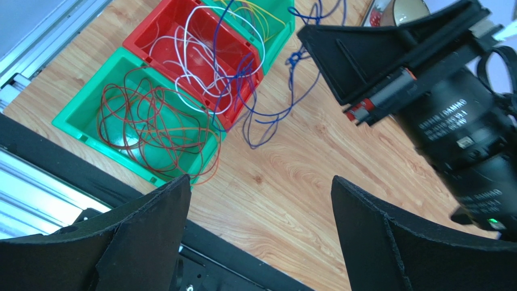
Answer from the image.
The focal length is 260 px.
(1) Which direction, left or right, aligns the end effector with the red bin near x=141, y=37?
Solution: left
(2) Project the fingertip-to-red bin near x=141, y=37 vector onto the approach axis: how long is it?
Solution: 0.240 m
